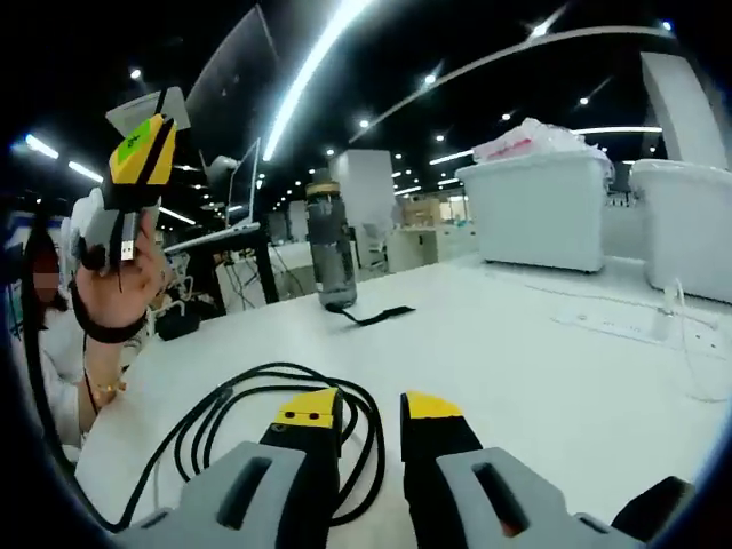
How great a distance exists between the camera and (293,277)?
1971 mm

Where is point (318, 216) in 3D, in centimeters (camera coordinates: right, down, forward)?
(-10.1, -10.0, 39.5)

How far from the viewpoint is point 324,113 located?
3302 mm

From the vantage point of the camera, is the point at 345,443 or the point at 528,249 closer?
the point at 345,443

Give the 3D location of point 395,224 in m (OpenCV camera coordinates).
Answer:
(0.307, -0.900, 4.222)

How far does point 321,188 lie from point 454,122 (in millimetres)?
4828

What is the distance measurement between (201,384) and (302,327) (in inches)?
7.16

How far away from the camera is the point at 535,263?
20.19 inches

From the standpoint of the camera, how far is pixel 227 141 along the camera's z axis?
641 millimetres

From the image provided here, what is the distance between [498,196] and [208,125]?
1.02 metres

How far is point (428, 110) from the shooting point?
3.52 m

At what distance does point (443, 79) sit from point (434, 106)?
120.5 centimetres

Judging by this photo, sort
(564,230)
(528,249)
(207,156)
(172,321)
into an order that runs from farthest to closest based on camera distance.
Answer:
1. (207,156)
2. (528,249)
3. (564,230)
4. (172,321)

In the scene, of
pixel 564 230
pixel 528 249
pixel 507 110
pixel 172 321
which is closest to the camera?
pixel 172 321

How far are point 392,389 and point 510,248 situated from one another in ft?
1.75

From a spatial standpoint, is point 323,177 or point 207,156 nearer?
point 323,177

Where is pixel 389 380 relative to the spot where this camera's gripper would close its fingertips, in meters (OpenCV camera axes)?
(-0.001, 0.040, 0.078)

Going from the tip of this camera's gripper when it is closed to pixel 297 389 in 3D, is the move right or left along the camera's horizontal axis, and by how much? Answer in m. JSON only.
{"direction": "left", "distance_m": 0.086}

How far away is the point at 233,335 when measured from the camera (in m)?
0.34

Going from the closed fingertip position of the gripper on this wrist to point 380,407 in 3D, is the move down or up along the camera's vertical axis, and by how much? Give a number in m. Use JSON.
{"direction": "down", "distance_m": 0.049}

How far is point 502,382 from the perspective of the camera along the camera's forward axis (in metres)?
0.17

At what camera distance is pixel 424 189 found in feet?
18.21

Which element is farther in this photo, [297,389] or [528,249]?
[528,249]

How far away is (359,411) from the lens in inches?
6.64

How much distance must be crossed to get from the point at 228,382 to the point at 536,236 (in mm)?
649

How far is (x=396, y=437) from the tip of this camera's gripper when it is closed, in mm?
55

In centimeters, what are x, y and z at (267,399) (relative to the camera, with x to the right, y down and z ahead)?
(-10.2, 11.4, 18.4)
